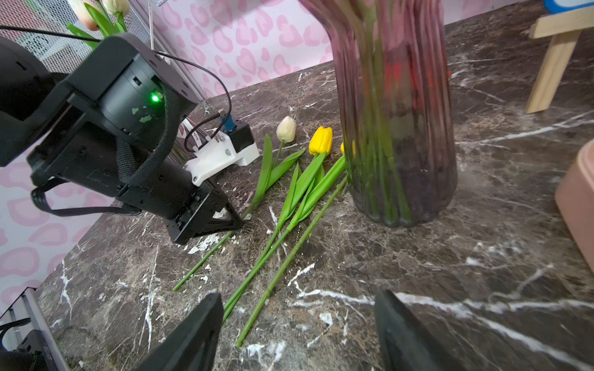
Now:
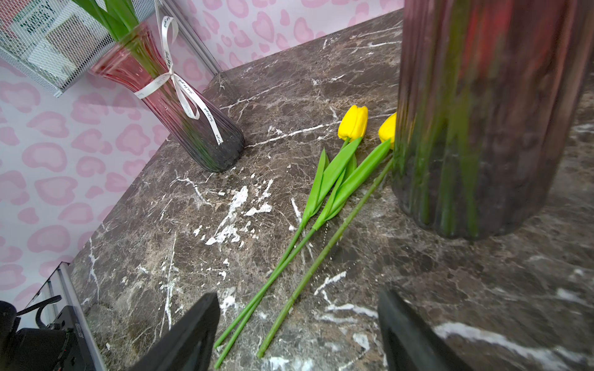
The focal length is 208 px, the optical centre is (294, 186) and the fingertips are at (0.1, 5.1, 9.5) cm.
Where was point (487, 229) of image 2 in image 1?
[417, 217]
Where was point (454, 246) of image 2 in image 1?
[398, 234]
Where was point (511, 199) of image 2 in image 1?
[430, 195]
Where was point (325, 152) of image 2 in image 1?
[299, 166]
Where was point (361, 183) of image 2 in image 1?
[327, 189]
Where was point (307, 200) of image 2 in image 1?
[282, 207]
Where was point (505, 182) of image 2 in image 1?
[424, 183]
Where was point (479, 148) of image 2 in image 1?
[401, 159]
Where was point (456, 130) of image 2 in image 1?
[383, 146]
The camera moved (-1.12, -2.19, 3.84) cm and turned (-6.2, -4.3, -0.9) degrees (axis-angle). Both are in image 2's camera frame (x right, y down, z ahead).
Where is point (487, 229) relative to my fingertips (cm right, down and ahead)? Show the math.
Same point in image 1: (417, 217)
Lens distortion: small
Corrected for the turn = (417, 217) rotated by (6.2, 4.3, 0.9) degrees = (437, 197)
Disparity in x = 437 - 487 = -50 px
Pixels from centre = 437 - 294 = 143 px
Depth = (focal length * move right - pixels from centre * move ahead) / disparity = (208 * (-1.12) - 143 * 3.84) / (-50) = (-232.96 - 549.12) / (-50) = -782.08 / (-50) = 15.6 cm
Right of the camera = (x - centre x) * depth / focal length = (487 - 294) * 15.6 / 208 = 14.5 cm
Down from the camera = (y - centre y) * depth / focal length = (229 - 186) * 15.6 / 208 = 3.2 cm
From the fingertips = (right, down, depth) - fingertips = (14.5, 3.2, 15.6) - (0.1, 5.1, 9.5) = (14.4, -1.9, 6.1) cm
Is that point where the fingertips would close? no
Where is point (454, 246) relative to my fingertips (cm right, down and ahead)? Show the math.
Same point in image 1: (398, 234)
Lens distortion: small
Corrected for the turn = (398, 234) rotated by (6.2, 4.3, 0.9) degrees = (415, 214)
Disparity in x = 415 - 454 = -39 px
Pixels from centre = 415 - 294 = 121 px
Depth = (focal length * move right - pixels from centre * move ahead) / disparity = (208 * (-1.12) - 121 * 3.84) / (-39) = (-232.96 - 464.64) / (-39) = -697.6 / (-39) = 17.9 cm
Right of the camera ~ 13.8 cm
Down from the camera ~ 4.8 cm
From the fingertips = (right, down, depth) - fingertips = (13.8, 4.8, 17.9) - (0.1, 5.1, 9.5) = (13.7, -0.3, 8.4) cm
Is that point where the fingertips would close? no
